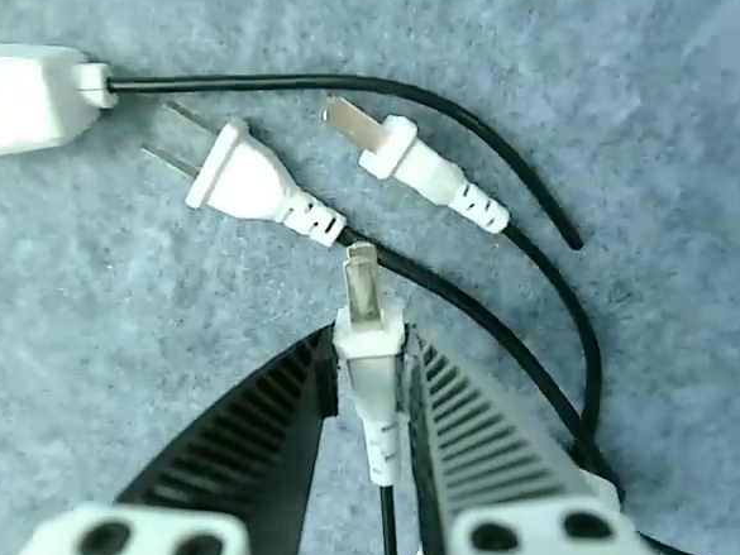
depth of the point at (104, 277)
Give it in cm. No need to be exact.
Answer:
Roughly 17 centimeters from the viewpoint.
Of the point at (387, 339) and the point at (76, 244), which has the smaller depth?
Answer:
The point at (387, 339), it seems.
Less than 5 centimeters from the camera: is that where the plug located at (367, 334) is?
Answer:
no
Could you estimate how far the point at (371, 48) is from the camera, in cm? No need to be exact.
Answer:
Roughly 14 centimeters from the viewpoint.
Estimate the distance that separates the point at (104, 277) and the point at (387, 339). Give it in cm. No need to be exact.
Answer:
The distance is about 9 centimeters.
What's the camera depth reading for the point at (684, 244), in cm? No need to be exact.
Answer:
15 centimeters from the camera.
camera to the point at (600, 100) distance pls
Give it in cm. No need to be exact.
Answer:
I'd estimate 14 centimeters.
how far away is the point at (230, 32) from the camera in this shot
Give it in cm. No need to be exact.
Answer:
It's about 14 centimeters away.
